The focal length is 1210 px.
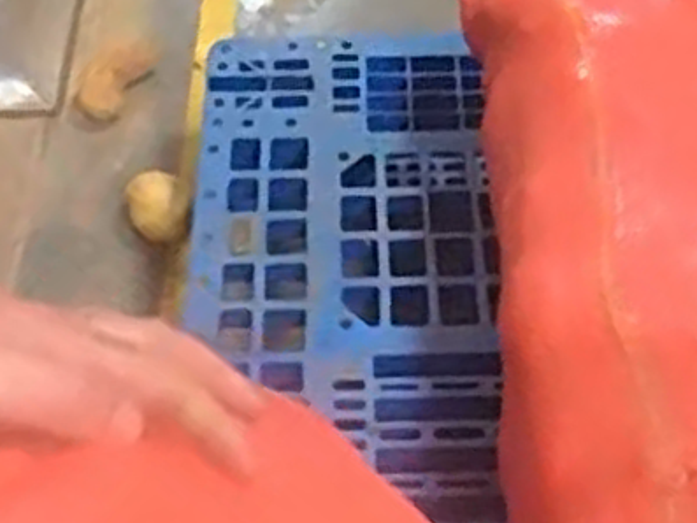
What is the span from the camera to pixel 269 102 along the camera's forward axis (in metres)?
1.271

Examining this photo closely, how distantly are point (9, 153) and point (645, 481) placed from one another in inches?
37.66

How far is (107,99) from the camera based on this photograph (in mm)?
1459

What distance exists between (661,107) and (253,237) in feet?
1.359

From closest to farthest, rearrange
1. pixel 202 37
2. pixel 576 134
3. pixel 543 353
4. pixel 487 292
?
pixel 543 353 < pixel 576 134 < pixel 487 292 < pixel 202 37

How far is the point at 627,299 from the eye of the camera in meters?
0.857

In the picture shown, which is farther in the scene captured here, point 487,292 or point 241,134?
point 241,134

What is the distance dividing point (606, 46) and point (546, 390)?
323mm

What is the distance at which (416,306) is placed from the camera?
1113mm

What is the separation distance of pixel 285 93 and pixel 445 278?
0.289 m

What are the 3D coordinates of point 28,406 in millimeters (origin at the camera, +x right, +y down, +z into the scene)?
(-101, 46, 379)

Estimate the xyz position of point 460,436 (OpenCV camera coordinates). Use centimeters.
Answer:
(9.6, 14.9, 104.4)

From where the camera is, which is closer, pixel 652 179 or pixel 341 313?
pixel 652 179

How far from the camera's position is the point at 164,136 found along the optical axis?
1430 mm

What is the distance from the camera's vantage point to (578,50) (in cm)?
101.2

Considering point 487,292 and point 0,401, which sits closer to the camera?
point 0,401

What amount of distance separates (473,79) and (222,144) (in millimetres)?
274

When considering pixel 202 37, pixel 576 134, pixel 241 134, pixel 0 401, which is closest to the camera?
pixel 0 401

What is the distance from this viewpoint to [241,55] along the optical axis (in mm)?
1314

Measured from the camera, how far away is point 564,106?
988 mm

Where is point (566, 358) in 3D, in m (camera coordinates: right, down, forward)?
(0.151, 0.068, 0.848)

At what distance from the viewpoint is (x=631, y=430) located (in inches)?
31.56

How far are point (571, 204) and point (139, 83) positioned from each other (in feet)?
2.403
